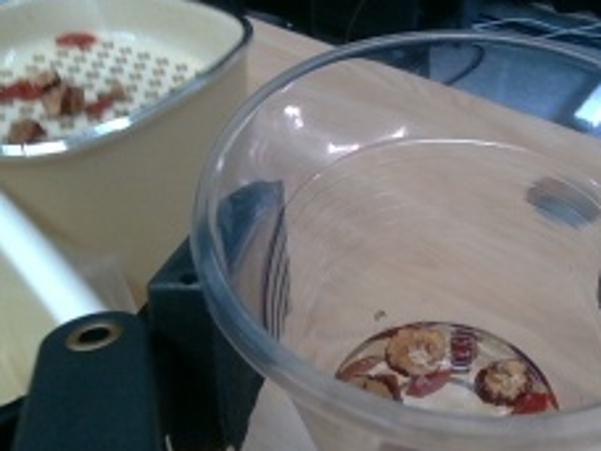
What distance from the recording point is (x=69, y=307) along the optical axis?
133 millimetres

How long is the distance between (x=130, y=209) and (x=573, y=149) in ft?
0.571

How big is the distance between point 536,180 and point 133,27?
0.836ft

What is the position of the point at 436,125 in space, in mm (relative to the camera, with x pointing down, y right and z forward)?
(-24, 33, 133)

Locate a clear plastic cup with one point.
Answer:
(478, 280)

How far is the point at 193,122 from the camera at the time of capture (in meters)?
0.240

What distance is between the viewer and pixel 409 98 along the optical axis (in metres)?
0.129

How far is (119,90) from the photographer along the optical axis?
0.281 m

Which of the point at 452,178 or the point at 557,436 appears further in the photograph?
the point at 452,178

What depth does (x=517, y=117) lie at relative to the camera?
0.125 m

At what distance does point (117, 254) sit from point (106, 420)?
0.648 feet

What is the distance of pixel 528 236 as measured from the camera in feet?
0.463

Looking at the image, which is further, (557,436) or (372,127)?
(372,127)

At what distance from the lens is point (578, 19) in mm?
1905

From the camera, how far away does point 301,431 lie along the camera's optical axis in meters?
0.261

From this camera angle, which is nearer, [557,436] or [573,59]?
[557,436]

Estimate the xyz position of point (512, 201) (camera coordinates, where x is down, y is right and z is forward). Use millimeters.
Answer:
(-6, 54, 139)
